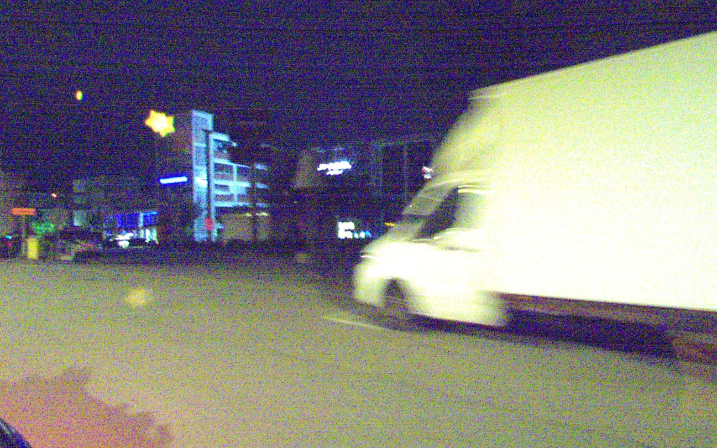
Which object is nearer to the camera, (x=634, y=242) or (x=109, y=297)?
(x=634, y=242)

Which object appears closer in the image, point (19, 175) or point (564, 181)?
point (564, 181)

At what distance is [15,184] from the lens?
105ft

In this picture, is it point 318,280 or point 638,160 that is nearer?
point 638,160

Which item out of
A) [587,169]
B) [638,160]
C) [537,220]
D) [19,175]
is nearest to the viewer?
[638,160]

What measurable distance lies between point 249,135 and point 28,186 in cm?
1634

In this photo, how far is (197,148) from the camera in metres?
70.2

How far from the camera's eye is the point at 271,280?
13426 millimetres

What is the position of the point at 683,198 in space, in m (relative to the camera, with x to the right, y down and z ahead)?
(2.99, -0.23, 4.07)

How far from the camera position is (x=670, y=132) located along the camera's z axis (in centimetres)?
414

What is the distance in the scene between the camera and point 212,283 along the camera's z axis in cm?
1285

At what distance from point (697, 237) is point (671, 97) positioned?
4.23ft

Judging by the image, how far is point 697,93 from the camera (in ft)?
13.1

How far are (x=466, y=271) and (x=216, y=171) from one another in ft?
246

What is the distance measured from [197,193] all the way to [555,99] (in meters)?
70.2

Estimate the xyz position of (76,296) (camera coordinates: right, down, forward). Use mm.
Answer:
(-6329, 1579, 10522)

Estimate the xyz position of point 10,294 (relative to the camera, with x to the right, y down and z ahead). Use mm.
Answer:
(-8261, 1609, 11160)

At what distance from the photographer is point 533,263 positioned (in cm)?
502

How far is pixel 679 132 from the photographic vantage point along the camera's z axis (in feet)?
13.5

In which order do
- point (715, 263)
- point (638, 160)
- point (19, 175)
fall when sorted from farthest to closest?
point (19, 175), point (638, 160), point (715, 263)

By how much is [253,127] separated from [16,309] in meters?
22.5

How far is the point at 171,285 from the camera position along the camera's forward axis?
12421mm

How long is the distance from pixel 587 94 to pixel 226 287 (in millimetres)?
9791
